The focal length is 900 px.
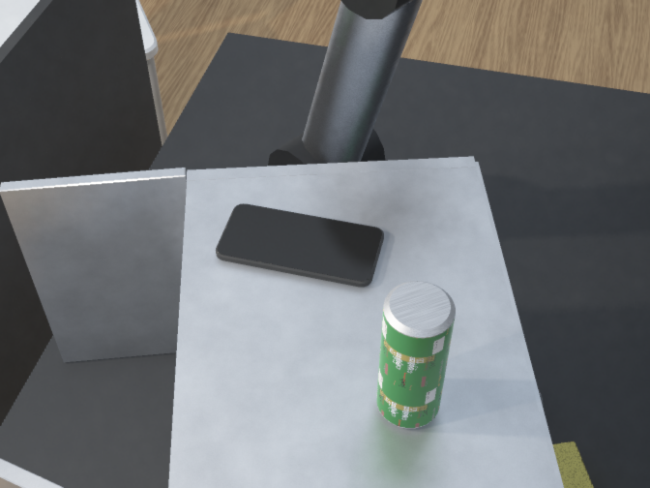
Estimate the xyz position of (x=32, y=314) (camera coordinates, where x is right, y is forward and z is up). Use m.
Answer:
(-0.506, 1.530, -0.121)

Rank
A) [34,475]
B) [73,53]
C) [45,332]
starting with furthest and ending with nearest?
[45,332], [73,53], [34,475]

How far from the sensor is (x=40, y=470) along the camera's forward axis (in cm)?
107.0

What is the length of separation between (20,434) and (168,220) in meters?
0.350

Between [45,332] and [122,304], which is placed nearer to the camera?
[122,304]

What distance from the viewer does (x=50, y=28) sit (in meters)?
1.411

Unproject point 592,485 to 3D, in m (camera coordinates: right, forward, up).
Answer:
(0.300, 1.020, -0.271)

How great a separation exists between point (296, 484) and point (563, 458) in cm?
44.6

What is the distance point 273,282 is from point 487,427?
241 mm

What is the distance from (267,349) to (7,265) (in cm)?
77.0

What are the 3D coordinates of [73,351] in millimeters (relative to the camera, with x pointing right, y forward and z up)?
(-329, 1158, -141)

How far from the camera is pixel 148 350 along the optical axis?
117.4 cm

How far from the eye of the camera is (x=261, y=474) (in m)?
0.718

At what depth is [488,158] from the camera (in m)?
1.442

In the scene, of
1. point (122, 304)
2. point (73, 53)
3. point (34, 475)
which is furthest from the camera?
point (73, 53)

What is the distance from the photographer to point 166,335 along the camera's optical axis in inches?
45.44

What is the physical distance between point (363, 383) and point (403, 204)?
223 millimetres

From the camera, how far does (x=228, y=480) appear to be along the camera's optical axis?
2.343 ft

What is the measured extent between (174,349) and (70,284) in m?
0.182

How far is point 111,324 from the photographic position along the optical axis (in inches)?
44.32

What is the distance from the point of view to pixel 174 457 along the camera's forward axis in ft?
2.388
